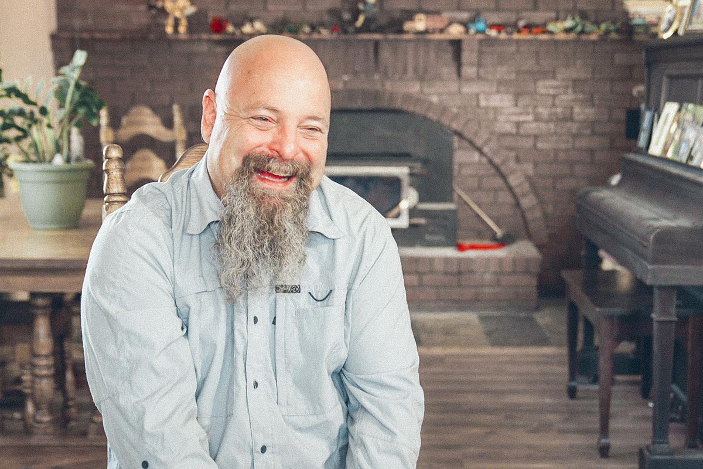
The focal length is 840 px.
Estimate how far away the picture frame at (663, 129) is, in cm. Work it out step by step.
Opposite edges: (675, 102), (654, 155)
Physical size ≈ 22.9 cm
Size in pixels = √((675 − 654)² + (155 − 102)²) = 57 px
Depth = focal length × physical size / size in pixels = 840 × 22.9 / 57 = 337.5 cm
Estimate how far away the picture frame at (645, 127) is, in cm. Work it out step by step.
Opposite edges: (650, 108), (641, 149)
Physical size ≈ 17.4 cm
Size in pixels = √((650 − 641)² + (149 − 108)²) = 42 px
Depth = focal length × physical size / size in pixels = 840 × 17.4 / 42 = 348.0 cm
